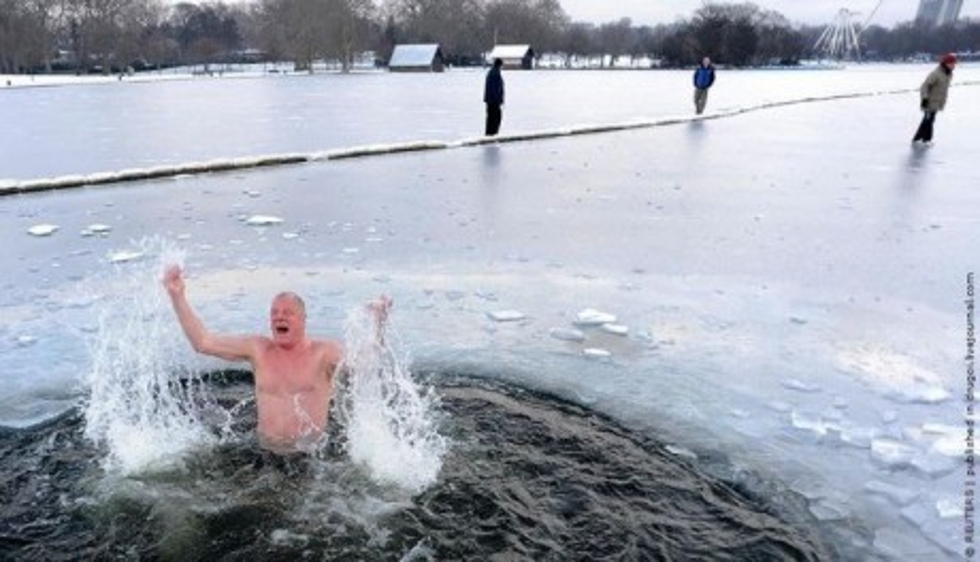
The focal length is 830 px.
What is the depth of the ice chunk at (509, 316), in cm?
566.8
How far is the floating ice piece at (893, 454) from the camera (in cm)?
374.0
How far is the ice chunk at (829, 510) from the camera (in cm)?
331.6
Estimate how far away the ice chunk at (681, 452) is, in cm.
382.2
